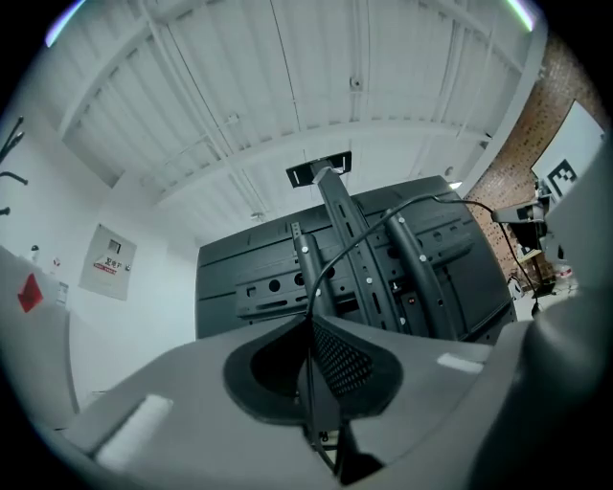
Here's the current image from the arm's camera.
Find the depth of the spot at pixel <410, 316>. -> 27.7 centimetres
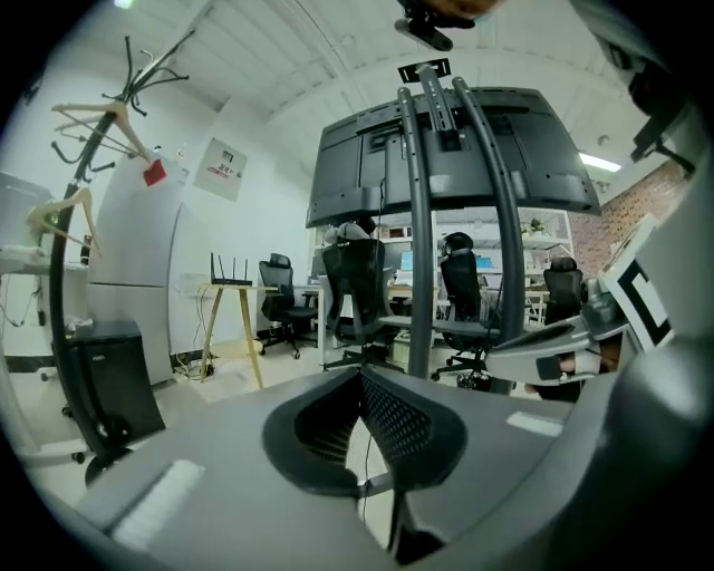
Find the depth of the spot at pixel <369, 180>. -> 58.0 centimetres
